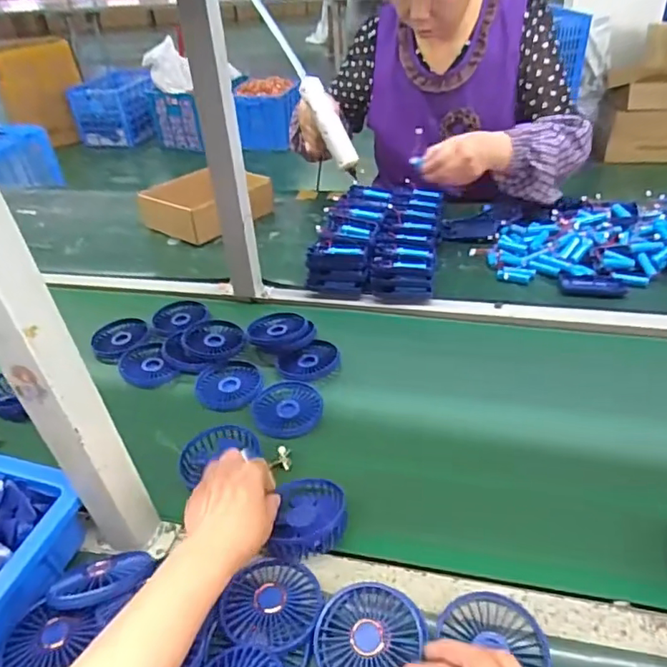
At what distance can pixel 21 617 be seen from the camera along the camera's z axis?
0.46 meters

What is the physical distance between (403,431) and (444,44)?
0.68m

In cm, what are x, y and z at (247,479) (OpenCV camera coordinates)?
(-7.6, 12.9, 47.8)

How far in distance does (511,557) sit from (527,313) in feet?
1.10

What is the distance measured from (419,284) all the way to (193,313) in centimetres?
35.0

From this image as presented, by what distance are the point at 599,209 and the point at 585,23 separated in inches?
62.49

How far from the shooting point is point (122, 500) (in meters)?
0.49

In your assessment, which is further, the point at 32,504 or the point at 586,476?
the point at 586,476

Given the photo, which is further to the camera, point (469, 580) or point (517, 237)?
point (517, 237)

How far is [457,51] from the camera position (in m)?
0.94

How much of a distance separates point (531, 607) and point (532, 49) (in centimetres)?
85.5

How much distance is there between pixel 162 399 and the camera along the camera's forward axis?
71.6 centimetres

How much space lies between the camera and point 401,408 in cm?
76.5

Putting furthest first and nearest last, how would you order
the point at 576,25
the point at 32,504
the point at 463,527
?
the point at 576,25, the point at 463,527, the point at 32,504

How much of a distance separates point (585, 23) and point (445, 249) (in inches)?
66.98

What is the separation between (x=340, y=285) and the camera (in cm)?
83.6

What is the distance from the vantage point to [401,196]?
3.314 feet

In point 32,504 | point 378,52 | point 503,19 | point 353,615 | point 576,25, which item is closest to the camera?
point 353,615

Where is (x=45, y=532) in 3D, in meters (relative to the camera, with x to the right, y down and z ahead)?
(-0.249, 0.172, 0.467)

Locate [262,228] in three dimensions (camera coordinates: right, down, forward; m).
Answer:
(-0.136, -0.201, 1.034)

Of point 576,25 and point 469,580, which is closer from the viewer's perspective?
point 469,580

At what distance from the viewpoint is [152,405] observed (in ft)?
2.32

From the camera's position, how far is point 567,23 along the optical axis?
6.712ft
